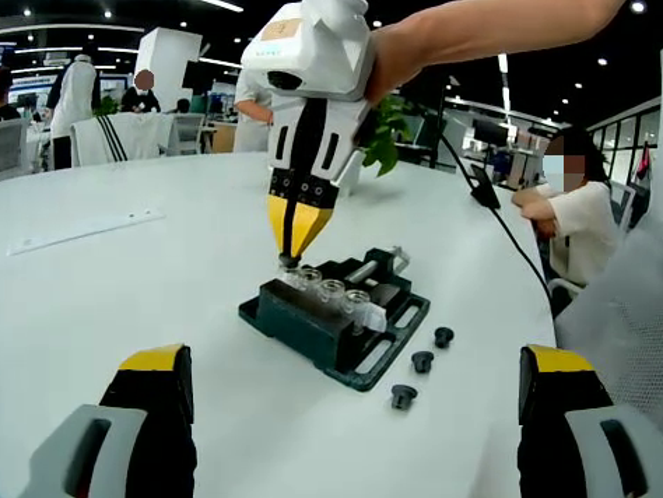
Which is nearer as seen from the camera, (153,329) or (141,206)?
(153,329)

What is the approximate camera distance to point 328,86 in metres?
0.167

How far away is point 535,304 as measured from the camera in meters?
0.337

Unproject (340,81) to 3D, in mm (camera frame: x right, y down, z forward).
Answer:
(4, -103, 163)

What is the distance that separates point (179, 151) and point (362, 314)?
1121 mm

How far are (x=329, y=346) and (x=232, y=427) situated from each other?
89 mm

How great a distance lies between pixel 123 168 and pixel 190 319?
760 millimetres

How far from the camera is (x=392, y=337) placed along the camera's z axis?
0.254 metres

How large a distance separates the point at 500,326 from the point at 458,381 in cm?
11.5

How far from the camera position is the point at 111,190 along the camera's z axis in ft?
1.704

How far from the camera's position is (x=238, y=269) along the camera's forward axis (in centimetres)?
33.6

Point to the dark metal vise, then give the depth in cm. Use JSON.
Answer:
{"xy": [332, 318], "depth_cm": 20.9}

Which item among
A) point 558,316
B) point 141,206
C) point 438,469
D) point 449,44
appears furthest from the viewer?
point 141,206

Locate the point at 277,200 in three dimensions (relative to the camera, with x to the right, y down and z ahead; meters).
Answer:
(-0.043, -0.038, 0.231)

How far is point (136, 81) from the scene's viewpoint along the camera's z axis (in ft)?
9.384

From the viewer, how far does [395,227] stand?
565 millimetres

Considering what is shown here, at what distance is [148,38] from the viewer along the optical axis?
387.0 centimetres

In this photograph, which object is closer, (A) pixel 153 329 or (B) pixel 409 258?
(A) pixel 153 329
